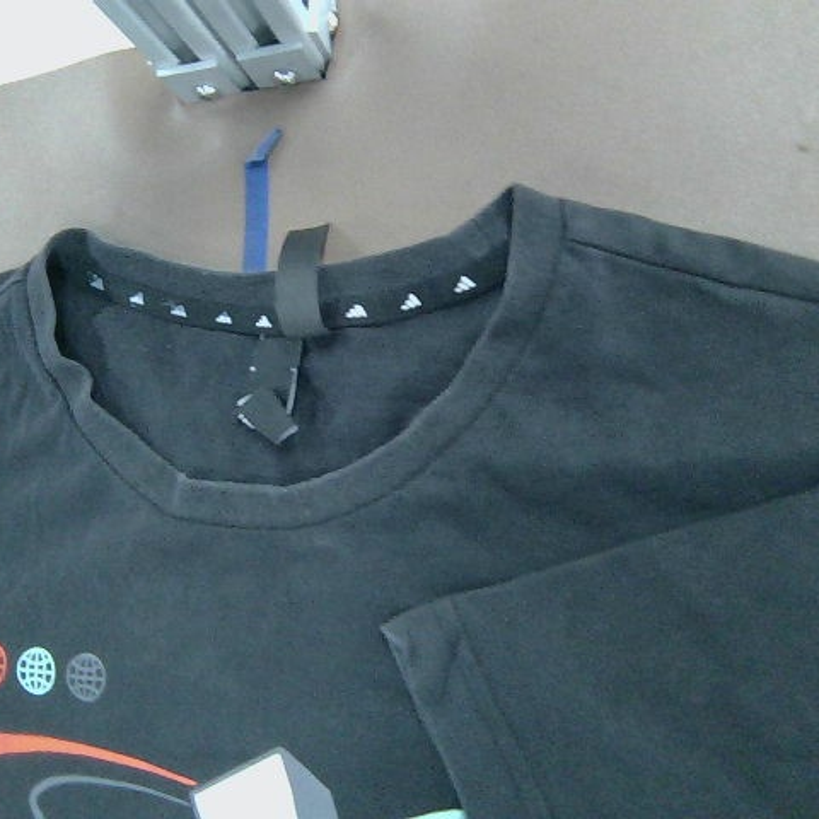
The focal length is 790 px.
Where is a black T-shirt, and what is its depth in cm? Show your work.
Location: (545, 570)
Edge pixels: (327, 265), (327, 785)
Size in the image = 785 - 265 = 520 px
Real size ≈ 17.5 cm
Distance = focal length × real size / size in the image = 790 × 17.5 / 520 = 26.6 cm
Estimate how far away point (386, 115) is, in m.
0.292
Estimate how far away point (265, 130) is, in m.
0.306
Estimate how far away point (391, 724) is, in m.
0.258
